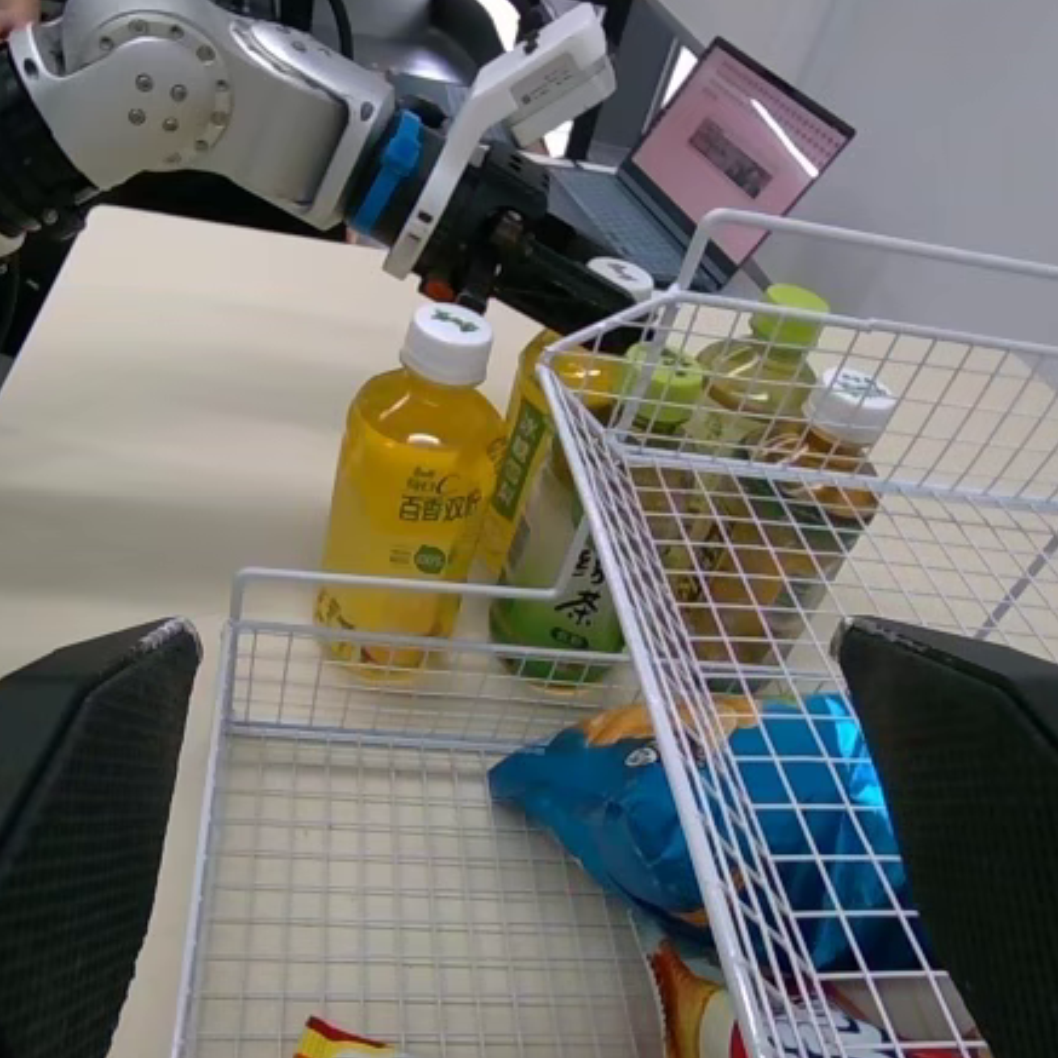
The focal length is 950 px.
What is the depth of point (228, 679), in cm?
32.5
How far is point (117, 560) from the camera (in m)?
0.41
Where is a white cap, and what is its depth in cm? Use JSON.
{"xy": [444, 347], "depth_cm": 30.7}
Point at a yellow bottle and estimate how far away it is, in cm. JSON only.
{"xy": [424, 434], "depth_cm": 32.4}
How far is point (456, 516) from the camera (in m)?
0.34
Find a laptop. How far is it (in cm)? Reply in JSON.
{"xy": [742, 141], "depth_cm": 109.7}
